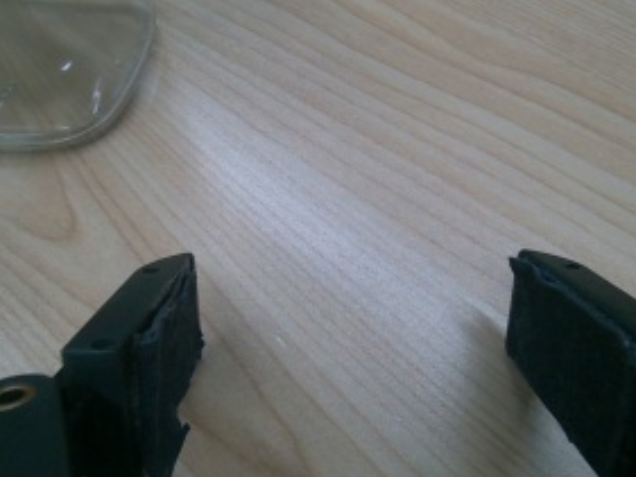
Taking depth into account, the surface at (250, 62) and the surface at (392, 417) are 11.4 centimetres apart.
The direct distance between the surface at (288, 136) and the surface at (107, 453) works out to 9.8 centimetres.
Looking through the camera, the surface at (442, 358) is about 10.7 centimetres away.
